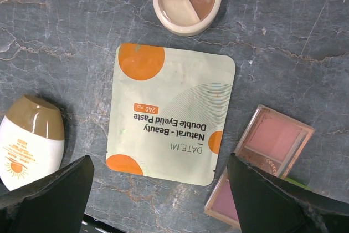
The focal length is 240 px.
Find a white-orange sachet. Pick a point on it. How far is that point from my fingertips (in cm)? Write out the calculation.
Where the fingertips would meet: at (159, 160), depth ≈ 15.0 cm
White-orange sachet: at (172, 110), depth ≈ 20.3 cm
Ahead = object depth − fingertip depth = 20.3 − 15.0 = 5.3 cm
Right of the fingertips ≈ 1.0 cm
Down from the fingertips ≈ -3.6 cm
Distance = √(ahead² + right² + down²) = √(5.3² + 1.0² + (-3.6)²) = 6.5 cm
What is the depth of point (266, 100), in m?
0.194
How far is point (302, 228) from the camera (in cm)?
7.1
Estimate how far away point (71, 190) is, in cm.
11.3
